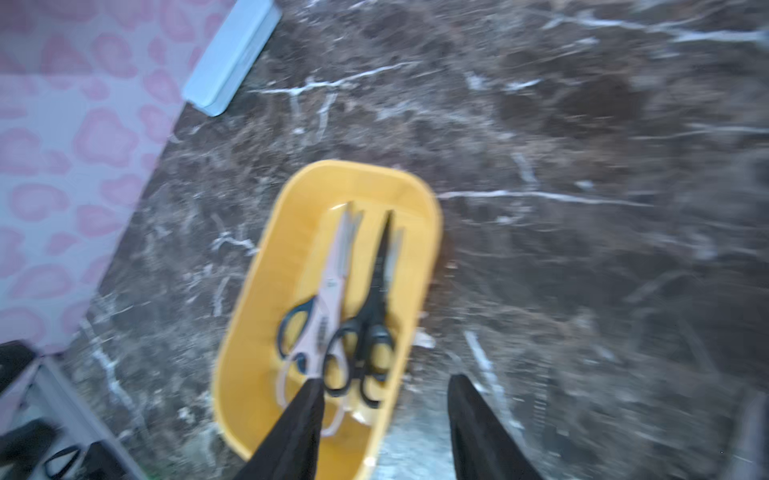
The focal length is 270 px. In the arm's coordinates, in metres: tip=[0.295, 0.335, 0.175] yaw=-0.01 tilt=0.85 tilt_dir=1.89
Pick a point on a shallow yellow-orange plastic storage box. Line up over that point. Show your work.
Shallow yellow-orange plastic storage box: pixel (329, 184)
Where the gripper would land: (446, 360)
Gap right in the image ≈ -0.105 m
Gap up in the image ≈ 0.163 m
Image right, in the arm's axes = (cos(yaw), sin(yaw)) = (cos(-0.01), sin(-0.01)) = (1.000, -0.010)
Image up, in the arm's axes = (-sin(yaw), cos(yaw)) = (0.010, 1.000)
Move = gap right × image right + gap up × image up = -0.105 × (1.000, -0.010) + 0.163 × (0.010, 1.000) = (-0.103, 0.164) m
Target = tip + move = (0.295, 0.335) + (-0.103, 0.164) = (0.192, 0.499) m
Length of the move = √((-0.103)² + 0.164²) = 0.194 m
Lined up to begin with (within 0.02 m)? 0.194 ≥ 0.02, so no
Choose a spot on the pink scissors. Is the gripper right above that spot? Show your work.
Pink scissors: pixel (321, 307)
Where the gripper would land: (446, 360)
Gap right in the image ≈ -0.118 m
Gap up in the image ≈ 0.045 m
Image right, in the arm's axes = (cos(yaw), sin(yaw)) = (cos(-0.01), sin(-0.01)) = (1.000, -0.010)
Image up, in the arm's axes = (-sin(yaw), cos(yaw)) = (0.010, 1.000)
Move = gap right × image right + gap up × image up = -0.118 × (1.000, -0.010) + 0.045 × (0.010, 1.000) = (-0.118, 0.046) m
Target = tip + move = (0.295, 0.335) + (-0.118, 0.046) = (0.177, 0.381) m
Length of the move = √((-0.118)² + 0.046²) = 0.127 m
Lined up (within 0.02 m)? 0.127 ≥ 0.02, so no
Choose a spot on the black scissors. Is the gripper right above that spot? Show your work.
Black scissors: pixel (364, 325)
Where the gripper would land: (446, 360)
Gap right in the image ≈ -0.074 m
Gap up in the image ≈ 0.028 m
Image right, in the arm's axes = (cos(yaw), sin(yaw)) = (cos(-0.01), sin(-0.01)) = (1.000, -0.010)
Image up, in the arm's axes = (-sin(yaw), cos(yaw)) = (0.010, 1.000)
Move = gap right × image right + gap up × image up = -0.074 × (1.000, -0.010) + 0.028 × (0.010, 1.000) = (-0.074, 0.029) m
Target = tip + move = (0.295, 0.335) + (-0.074, 0.029) = (0.221, 0.364) m
Length of the move = √((-0.074)² + 0.029²) = 0.079 m
Lined up (within 0.02 m)? 0.079 ≥ 0.02, so no
